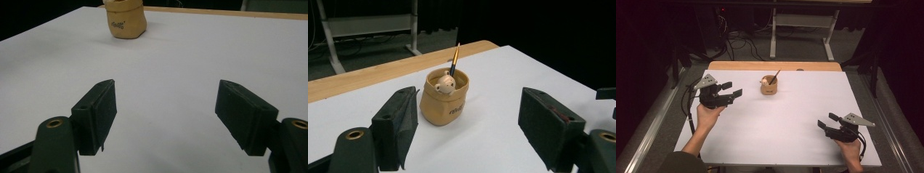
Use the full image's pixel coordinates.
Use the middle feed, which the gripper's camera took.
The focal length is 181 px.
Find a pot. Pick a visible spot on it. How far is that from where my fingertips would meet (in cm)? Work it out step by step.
Where the fingertips would meet: pixel (466, 103), depth ≈ 11.4 cm
Pot: pixel (442, 98), depth ≈ 28.8 cm
Forward = object depth - fingertip depth = 28.8 - 11.4 = 17.4 cm
Right of the fingertips ≈ -2.3 cm
Down from the fingertips ≈ 0.3 cm
Total distance = √(forward² + right² + down²) = √(17.4² + (-2.3)² + 0.3²) = 17.6 cm
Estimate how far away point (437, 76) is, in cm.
33.3
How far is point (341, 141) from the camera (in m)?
0.063
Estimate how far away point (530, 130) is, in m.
0.091
